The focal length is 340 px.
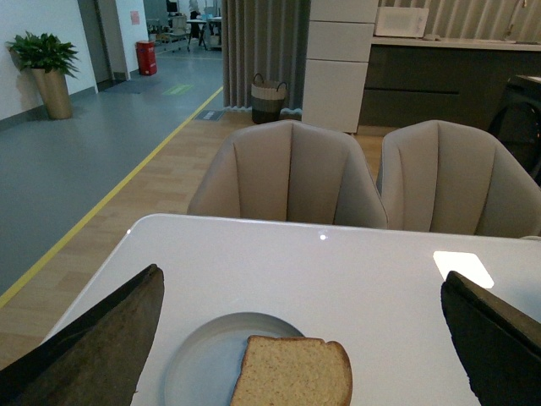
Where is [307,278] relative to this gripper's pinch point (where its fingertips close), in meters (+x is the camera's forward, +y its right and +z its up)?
(0.514, 0.059, -0.108)

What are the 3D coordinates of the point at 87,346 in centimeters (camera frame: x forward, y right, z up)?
(6.5, -3.6, -2.7)

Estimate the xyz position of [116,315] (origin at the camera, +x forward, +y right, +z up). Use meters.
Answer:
(0.074, -0.034, -0.024)

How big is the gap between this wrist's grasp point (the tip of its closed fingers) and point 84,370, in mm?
59

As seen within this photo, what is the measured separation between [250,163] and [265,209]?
0.405 ft

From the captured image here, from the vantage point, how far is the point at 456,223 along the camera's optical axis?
3.031 ft

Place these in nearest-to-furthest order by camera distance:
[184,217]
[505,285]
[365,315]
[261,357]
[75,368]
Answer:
[75,368] → [261,357] → [365,315] → [505,285] → [184,217]

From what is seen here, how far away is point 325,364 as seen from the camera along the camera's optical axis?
413 mm

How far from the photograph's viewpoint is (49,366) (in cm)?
6.0

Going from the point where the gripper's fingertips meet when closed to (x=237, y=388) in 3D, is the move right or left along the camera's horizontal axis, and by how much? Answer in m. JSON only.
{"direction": "left", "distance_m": 0.048}

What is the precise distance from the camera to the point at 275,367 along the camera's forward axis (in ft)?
1.377

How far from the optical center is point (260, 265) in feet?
2.135

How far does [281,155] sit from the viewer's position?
0.847 meters

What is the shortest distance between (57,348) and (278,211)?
0.818 metres

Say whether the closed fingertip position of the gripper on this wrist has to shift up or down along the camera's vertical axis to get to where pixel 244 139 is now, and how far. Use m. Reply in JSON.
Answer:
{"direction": "up", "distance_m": 0.192}

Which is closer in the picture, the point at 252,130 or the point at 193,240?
the point at 193,240

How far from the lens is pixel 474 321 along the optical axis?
0.083 m

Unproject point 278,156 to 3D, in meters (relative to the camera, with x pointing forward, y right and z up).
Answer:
(0.846, 0.021, 0.129)

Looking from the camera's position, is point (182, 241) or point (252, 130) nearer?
point (182, 241)

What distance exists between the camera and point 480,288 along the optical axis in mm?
88

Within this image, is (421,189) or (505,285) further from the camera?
(421,189)

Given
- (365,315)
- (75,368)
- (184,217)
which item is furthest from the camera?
(184,217)

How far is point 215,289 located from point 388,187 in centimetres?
49.0

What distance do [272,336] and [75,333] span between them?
0.451 meters

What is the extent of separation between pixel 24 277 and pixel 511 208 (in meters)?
1.958

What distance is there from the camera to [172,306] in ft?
1.808

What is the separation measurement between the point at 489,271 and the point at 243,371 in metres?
0.517
